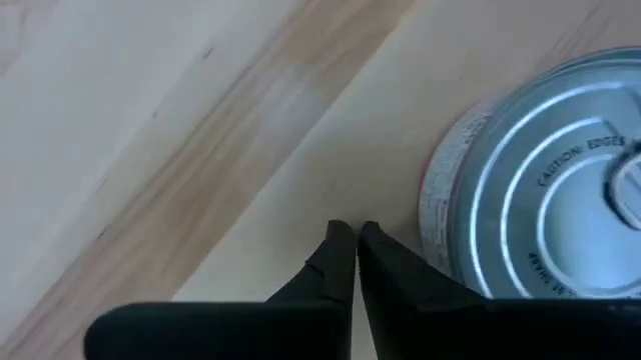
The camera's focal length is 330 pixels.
Distance from camera to the point at (295, 94): does it exceed 200 mm?

Nope

Distance from camera to the point at (252, 88): does it exceed 240 mm?

Nope

Distance from camera to the point at (538, 35): does it exceed 47 mm?

Yep

Distance from camera to the point at (109, 199): does it exceed 200 mm?

Nope

